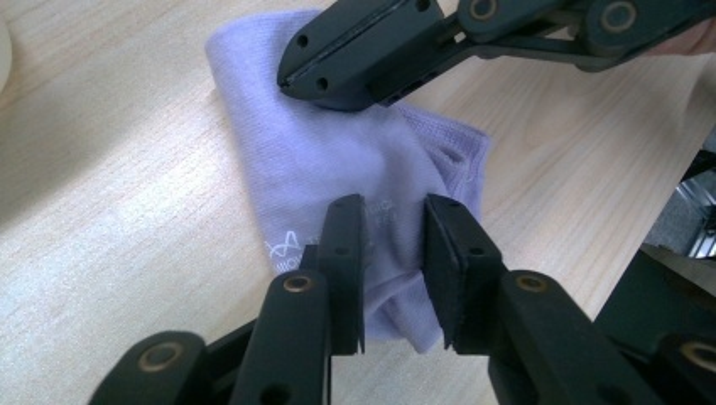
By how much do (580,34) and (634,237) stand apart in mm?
137

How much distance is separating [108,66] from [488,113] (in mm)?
133

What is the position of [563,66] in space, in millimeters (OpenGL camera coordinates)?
(92, 61, -164)

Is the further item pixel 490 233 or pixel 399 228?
pixel 490 233

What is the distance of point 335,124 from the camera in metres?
0.092

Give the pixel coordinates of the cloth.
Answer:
[338,159]

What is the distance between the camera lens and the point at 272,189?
86mm

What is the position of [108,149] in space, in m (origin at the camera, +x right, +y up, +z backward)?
(-0.072, 0.015, -0.105)

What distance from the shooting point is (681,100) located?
186mm

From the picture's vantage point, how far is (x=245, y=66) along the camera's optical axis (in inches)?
3.24

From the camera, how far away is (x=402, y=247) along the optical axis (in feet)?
0.313

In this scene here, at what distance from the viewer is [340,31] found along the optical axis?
81mm

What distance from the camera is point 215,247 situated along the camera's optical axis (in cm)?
11.1

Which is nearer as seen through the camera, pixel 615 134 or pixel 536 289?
pixel 536 289

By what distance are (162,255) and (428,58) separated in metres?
0.090

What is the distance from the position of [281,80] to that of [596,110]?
0.152 metres

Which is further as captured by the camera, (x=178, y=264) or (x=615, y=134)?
(x=615, y=134)

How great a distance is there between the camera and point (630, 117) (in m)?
0.174
